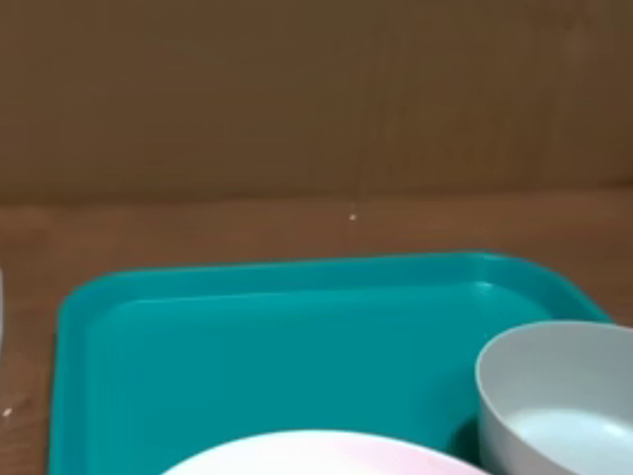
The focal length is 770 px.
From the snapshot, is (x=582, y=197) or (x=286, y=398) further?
(x=582, y=197)

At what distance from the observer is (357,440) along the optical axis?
32.7 centimetres

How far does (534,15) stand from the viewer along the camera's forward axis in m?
0.613

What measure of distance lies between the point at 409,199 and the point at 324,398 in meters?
0.279

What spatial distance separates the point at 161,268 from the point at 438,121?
25.4cm

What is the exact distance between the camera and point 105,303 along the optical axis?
43.8 cm

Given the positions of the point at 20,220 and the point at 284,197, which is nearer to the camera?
the point at 20,220

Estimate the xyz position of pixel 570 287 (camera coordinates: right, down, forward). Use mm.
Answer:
(144, 31, 489)

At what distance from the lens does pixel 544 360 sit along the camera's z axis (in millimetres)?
382

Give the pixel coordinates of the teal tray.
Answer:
(168, 355)

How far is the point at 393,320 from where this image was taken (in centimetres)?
46.5

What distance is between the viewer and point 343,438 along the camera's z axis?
32.7 cm

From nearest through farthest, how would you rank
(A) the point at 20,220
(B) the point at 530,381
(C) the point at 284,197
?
(B) the point at 530,381 < (A) the point at 20,220 < (C) the point at 284,197

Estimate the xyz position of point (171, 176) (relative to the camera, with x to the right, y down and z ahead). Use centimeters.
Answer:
(-11.5, -4.9, 60.2)

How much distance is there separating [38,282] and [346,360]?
0.203 meters

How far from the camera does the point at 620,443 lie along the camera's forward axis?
1.262 feet

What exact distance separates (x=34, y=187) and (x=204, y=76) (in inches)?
6.20

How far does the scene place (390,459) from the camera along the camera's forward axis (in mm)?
324
